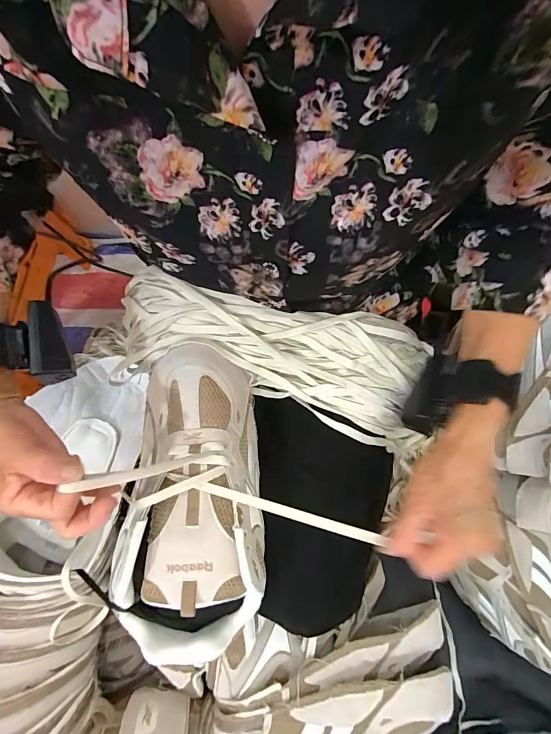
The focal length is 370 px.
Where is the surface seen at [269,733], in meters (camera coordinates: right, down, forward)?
(-0.006, 0.335, 0.343)

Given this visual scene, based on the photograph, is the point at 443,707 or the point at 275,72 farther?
the point at 443,707

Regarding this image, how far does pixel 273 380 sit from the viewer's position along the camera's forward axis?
0.376m

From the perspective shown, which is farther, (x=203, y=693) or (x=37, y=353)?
(x=203, y=693)

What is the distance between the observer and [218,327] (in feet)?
1.206

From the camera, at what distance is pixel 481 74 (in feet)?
0.543

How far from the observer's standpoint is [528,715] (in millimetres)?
545

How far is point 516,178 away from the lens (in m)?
0.233

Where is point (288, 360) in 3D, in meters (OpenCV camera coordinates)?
(0.012, -0.006, 0.363)

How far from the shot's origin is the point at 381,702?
351 mm

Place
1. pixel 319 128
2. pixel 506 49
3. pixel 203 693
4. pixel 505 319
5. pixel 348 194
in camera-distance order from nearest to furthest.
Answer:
pixel 506 49, pixel 319 128, pixel 348 194, pixel 505 319, pixel 203 693

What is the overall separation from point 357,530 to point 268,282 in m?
0.219

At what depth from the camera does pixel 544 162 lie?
21.6 centimetres

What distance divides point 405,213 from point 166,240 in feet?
0.521

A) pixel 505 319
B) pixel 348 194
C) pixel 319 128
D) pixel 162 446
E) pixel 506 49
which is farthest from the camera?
pixel 162 446

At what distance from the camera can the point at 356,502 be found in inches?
17.84

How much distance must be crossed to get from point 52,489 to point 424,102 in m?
0.336

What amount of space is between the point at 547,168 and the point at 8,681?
597mm

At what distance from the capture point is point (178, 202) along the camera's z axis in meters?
0.241

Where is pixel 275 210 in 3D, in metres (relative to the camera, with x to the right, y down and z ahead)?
(0.000, -0.101, 0.240)

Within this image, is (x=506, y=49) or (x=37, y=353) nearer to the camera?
(x=506, y=49)

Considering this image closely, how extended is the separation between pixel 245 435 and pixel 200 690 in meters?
0.290

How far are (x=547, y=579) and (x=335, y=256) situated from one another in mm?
479
